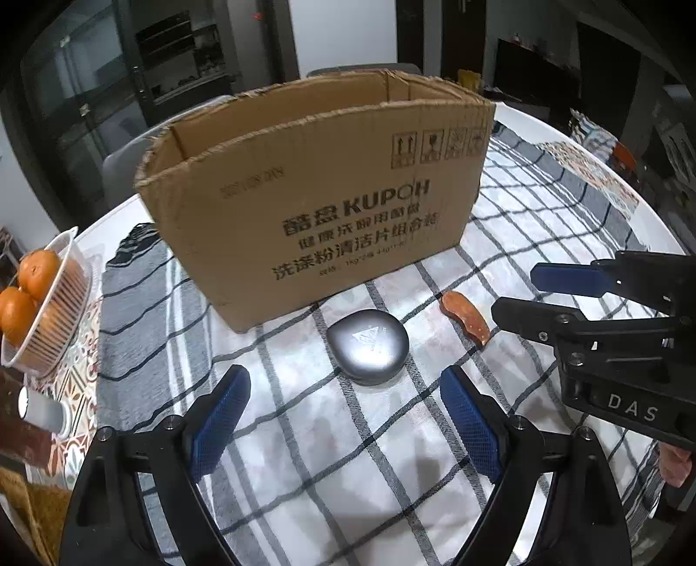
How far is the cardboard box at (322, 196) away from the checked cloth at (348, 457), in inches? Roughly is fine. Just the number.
6
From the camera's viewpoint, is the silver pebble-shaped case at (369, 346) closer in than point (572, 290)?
no
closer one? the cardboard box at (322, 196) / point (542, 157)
cardboard box at (322, 196)
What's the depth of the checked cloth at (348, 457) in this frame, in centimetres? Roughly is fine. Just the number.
15
